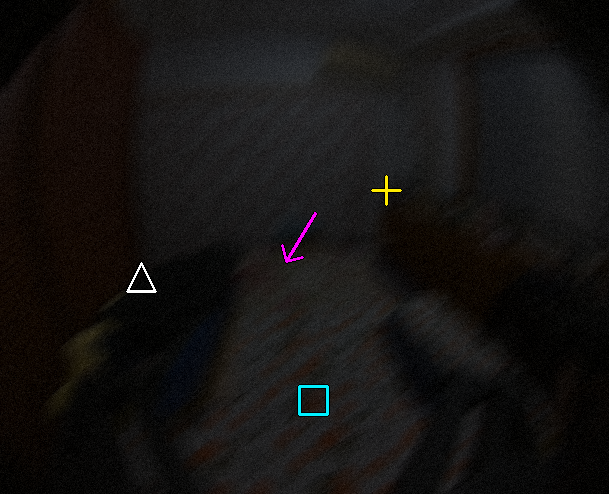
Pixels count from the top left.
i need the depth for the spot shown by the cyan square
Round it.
0.3 metres

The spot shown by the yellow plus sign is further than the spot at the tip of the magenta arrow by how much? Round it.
0.8 metres

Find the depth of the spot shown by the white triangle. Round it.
1.1 metres

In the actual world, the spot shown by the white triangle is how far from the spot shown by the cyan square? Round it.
1.2 metres

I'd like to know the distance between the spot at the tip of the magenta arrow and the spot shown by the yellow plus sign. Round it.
1.4 metres

